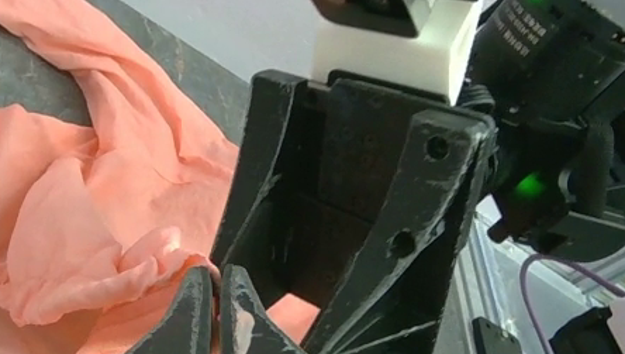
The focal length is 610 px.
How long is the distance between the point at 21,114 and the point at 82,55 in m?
0.108

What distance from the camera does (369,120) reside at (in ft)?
0.743

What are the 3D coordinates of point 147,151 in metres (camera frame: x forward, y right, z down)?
(0.460, -0.129, -0.020)

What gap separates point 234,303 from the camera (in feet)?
0.368

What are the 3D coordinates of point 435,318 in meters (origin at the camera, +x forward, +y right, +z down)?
(0.228, 0.044, 0.051)

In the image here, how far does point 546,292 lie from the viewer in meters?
0.875

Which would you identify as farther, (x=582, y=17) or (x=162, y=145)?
(x=162, y=145)

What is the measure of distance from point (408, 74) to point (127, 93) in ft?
1.029

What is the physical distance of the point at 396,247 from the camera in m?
0.204

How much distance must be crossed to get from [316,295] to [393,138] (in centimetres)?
7.7

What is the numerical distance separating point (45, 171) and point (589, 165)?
1.025 ft

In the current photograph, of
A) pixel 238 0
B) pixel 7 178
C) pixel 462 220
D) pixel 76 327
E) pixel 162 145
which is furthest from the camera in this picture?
pixel 238 0

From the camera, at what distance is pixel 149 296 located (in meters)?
0.341

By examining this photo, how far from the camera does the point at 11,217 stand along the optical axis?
36.9cm

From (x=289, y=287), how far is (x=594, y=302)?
2.700 ft

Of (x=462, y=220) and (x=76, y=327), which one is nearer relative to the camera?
(x=462, y=220)

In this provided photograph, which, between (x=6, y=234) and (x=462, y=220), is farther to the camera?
(x=6, y=234)

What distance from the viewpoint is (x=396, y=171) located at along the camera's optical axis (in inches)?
8.12

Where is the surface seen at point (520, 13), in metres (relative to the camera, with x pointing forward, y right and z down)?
(0.261, 0.082, -0.065)

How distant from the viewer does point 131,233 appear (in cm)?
42.1

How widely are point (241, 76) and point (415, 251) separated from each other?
543 millimetres

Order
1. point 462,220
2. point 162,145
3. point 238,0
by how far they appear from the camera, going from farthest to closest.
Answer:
point 238,0
point 162,145
point 462,220

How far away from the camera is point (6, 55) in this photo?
0.459 meters
